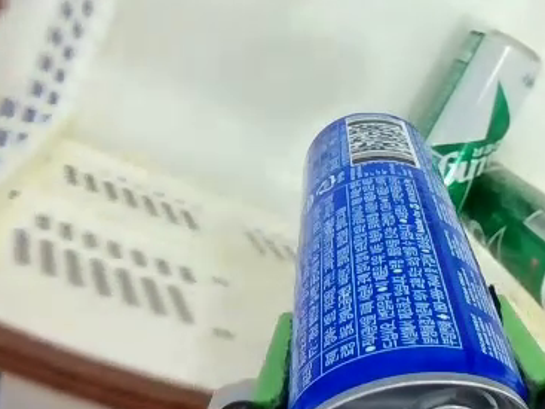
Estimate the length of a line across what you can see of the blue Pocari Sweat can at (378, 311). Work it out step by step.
Real size ≈ 4.7 cm
Endpoints: (293, 311), (498, 311)
Size in pixels = 498 − 293 = 205 px
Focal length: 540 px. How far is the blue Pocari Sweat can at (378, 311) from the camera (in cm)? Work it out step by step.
Depth = focal length × real size ÷ size in pixels = 540 × 4.7 ÷ 205 = 12.4 cm
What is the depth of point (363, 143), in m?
0.177
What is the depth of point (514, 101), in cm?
30.9
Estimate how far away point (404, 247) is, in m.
0.125
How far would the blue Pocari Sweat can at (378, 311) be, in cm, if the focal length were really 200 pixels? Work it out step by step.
Depth = focal length × real size ÷ size in pixels = 200 × 4.7 ÷ 205 = 4.6 cm
